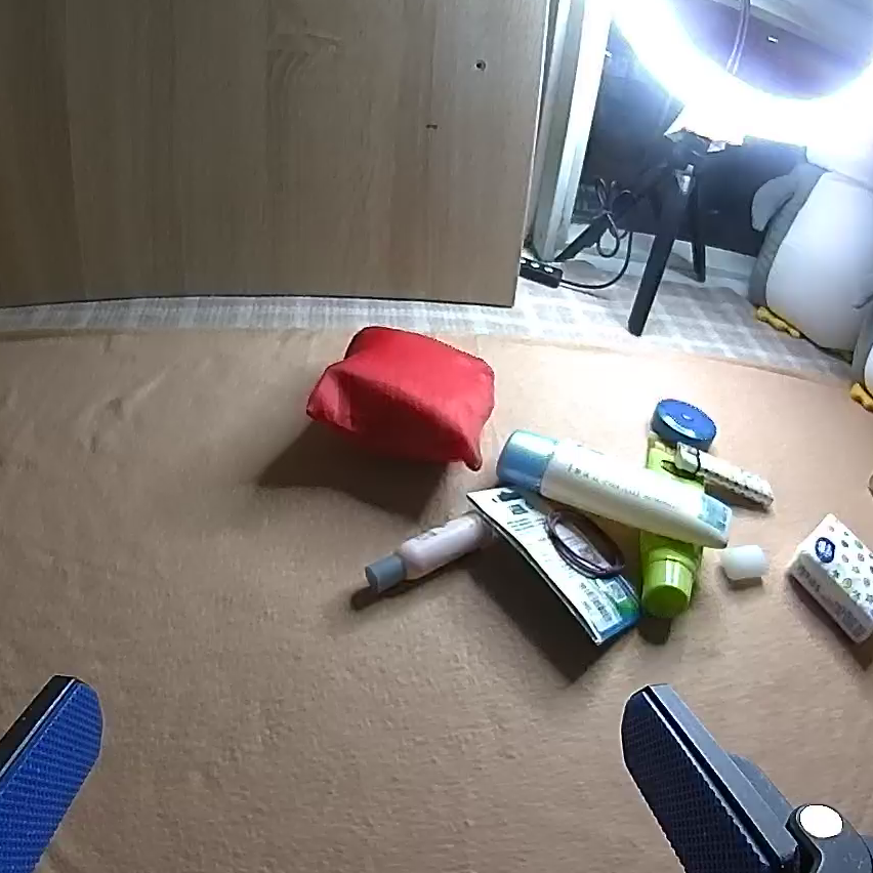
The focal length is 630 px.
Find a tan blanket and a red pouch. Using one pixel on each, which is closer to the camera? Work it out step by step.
Tan blanket: at (362, 868), depth ≈ 23.3 cm
Red pouch: at (408, 397), depth ≈ 35.9 cm
Comparison: 23.3 < 35.9
Answer: tan blanket
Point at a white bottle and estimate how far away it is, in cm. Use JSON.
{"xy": [567, 470], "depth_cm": 34.9}
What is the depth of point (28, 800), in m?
0.08
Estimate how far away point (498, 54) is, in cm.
39.3
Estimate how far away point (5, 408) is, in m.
0.42
